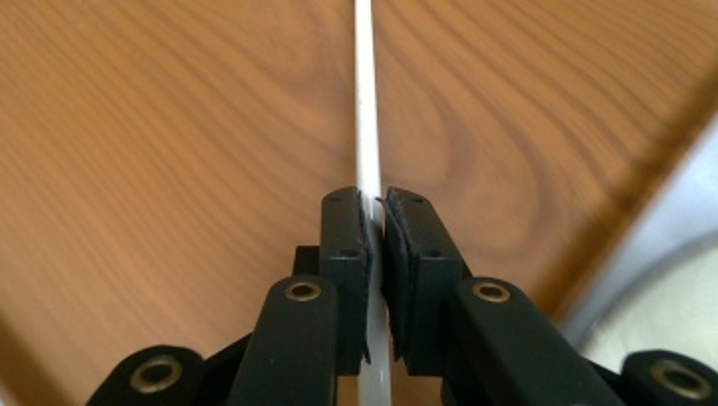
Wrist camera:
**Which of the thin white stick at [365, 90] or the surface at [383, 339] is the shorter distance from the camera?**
The surface at [383, 339]

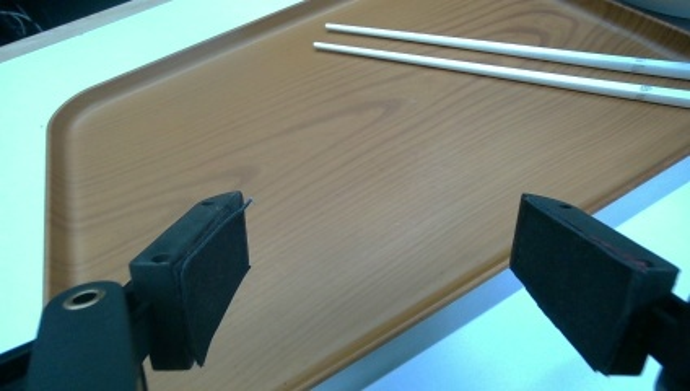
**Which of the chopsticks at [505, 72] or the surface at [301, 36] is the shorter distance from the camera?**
The chopsticks at [505, 72]

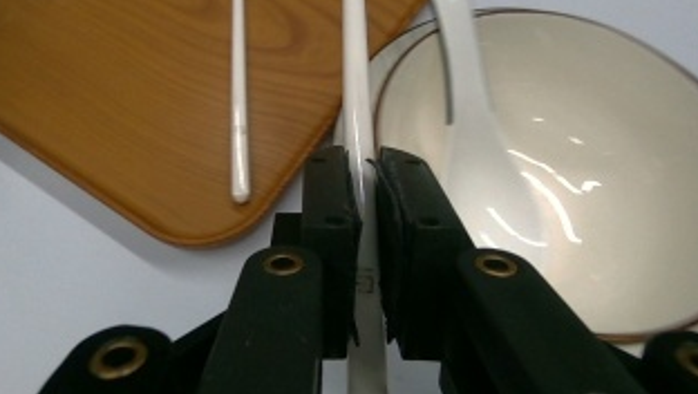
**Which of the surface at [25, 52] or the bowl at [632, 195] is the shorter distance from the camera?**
The bowl at [632, 195]

